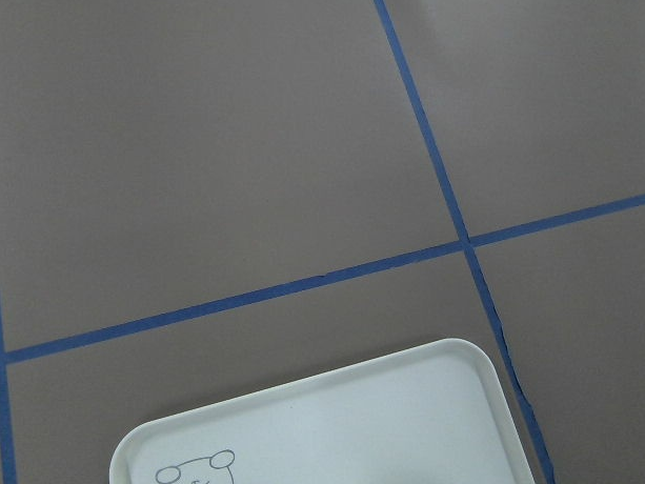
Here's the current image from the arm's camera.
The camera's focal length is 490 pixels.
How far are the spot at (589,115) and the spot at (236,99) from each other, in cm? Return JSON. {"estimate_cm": 35.2}
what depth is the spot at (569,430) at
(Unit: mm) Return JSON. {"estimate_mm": 403}
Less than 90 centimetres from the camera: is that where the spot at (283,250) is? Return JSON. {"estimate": true}
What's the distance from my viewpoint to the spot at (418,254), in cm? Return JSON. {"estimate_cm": 43.7}
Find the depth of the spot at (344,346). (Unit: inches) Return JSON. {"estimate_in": 16.1}
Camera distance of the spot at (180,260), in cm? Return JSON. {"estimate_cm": 41.9}
